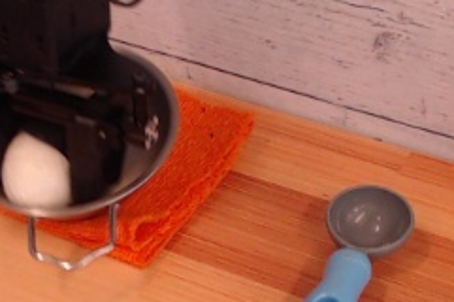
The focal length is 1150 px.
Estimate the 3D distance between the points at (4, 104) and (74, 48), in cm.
4.4
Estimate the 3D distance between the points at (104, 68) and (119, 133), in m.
0.027
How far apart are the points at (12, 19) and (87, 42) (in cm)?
3.7
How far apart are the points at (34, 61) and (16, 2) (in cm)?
2.5
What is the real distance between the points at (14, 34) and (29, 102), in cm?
3.6
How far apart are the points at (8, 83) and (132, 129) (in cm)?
6.1
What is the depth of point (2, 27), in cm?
45.1
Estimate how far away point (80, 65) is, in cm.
45.9
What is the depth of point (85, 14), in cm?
46.3
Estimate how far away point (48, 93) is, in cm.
47.6
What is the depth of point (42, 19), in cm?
44.0
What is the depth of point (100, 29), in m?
0.479
